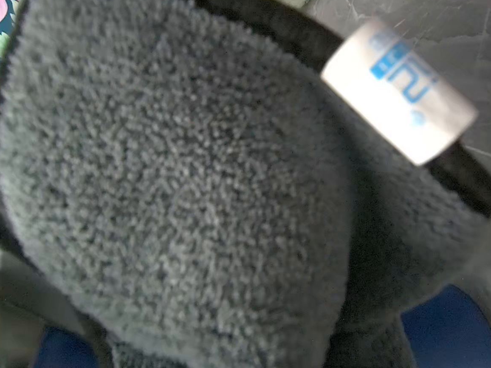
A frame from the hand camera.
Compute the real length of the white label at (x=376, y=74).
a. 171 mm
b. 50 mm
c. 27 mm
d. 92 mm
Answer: c
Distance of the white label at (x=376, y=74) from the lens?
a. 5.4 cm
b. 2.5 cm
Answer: a
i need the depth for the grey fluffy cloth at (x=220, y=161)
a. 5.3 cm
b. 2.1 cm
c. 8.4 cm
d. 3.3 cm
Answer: a
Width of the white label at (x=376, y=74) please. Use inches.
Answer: 0.6 in.
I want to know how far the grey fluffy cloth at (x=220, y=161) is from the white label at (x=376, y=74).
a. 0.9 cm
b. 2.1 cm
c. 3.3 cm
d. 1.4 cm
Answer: c
